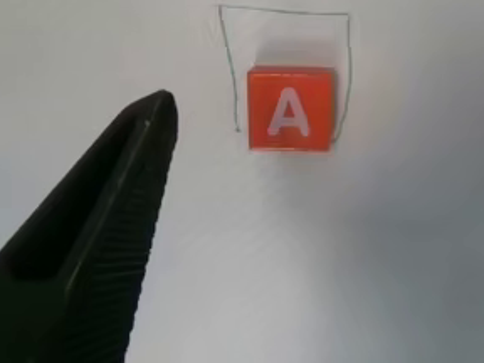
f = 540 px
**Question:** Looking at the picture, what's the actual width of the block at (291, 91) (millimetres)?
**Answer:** 30 mm or so.

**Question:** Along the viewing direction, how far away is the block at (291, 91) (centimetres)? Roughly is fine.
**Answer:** It's about 19 cm away.

